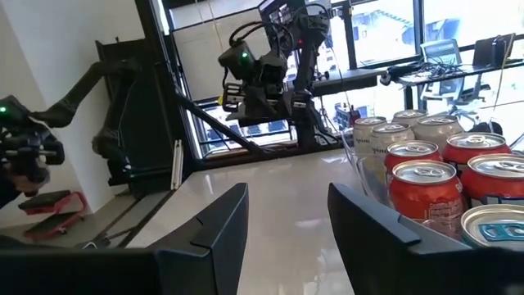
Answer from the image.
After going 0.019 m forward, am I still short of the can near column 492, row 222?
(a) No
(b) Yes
b
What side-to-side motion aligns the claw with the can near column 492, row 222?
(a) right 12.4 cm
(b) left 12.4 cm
a
